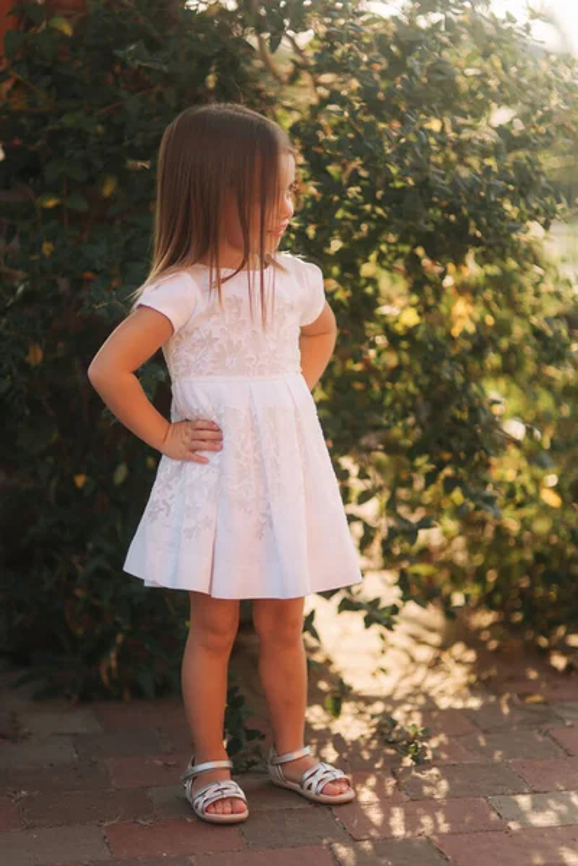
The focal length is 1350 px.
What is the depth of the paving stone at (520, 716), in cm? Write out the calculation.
Opposite edges: (468, 718), (557, 711)
Physical size ≈ 24.0 cm
Size in pixels = sqrt((557 - 468)^2 + (718 - 711)^2) = 89 px
Distance from the camera = focal length * physical size / size in pixels = 1350 * 24.0 / 89 = 364.0 cm
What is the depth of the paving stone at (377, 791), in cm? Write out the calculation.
Opposite edges: (355, 798), (407, 797)
Physical size ≈ 12.0 cm
Size in pixels = sqrt((407 - 355)^2 + (798 - 797)^2) = 52 px
Distance from the camera = focal length * physical size / size in pixels = 1350 * 12.0 / 52 = 311.5 cm
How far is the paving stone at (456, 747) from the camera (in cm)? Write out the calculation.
Opposite edges: (429, 743), (484, 743)
Physical size ≈ 13.7 cm
Size in pixels = 484 - 429 = 55 px
Distance from the camera = focal length * physical size / size in pixels = 1350 * 13.7 / 55 = 336.3 cm
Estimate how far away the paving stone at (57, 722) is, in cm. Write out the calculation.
Opposite edges: (23, 724), (98, 720)
Physical size ≈ 19.8 cm
Size in pixels = sqrt((98 - 23)^2 + (724 - 720)^2) = 75 px
Distance from the camera = focal length * physical size / size in pixels = 1350 * 19.8 / 75 = 356.4 cm
